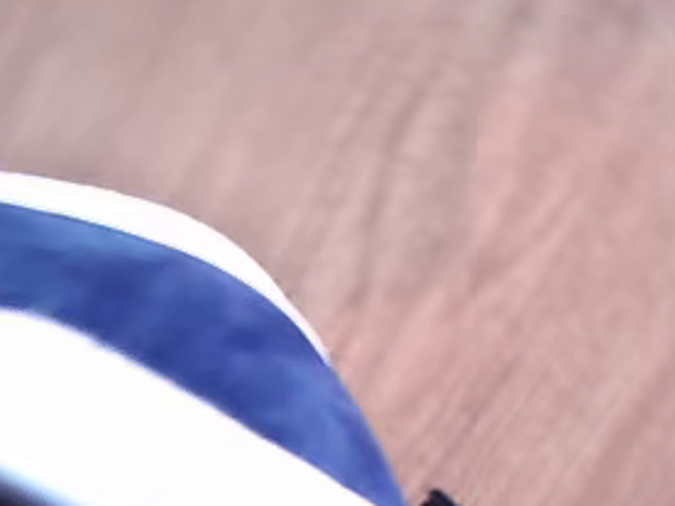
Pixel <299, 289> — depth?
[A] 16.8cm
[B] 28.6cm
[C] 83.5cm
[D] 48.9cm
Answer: [A]
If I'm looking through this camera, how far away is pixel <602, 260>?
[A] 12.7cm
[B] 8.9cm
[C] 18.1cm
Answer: [C]
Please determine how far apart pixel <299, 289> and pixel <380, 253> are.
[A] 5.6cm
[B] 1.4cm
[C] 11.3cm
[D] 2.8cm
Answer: [B]
